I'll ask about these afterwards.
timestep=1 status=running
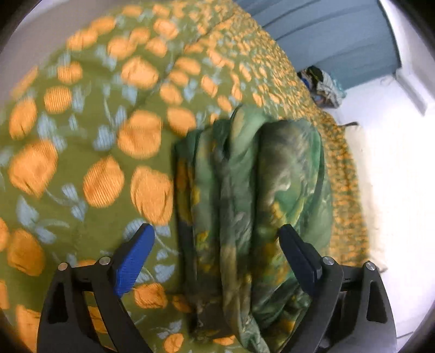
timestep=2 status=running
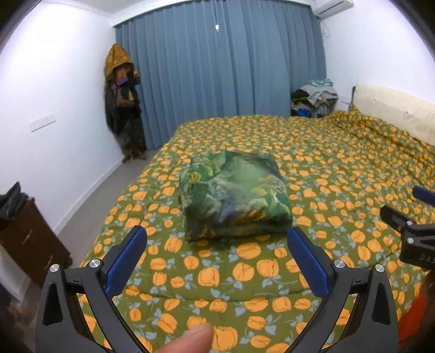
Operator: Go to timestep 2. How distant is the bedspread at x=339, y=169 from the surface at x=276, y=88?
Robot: 1891 millimetres
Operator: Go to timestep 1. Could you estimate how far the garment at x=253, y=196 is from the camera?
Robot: 144 millimetres
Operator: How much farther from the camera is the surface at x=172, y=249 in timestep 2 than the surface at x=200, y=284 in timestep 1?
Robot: 205 millimetres
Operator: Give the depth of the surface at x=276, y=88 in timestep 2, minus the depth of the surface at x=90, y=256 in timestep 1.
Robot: 1914 millimetres
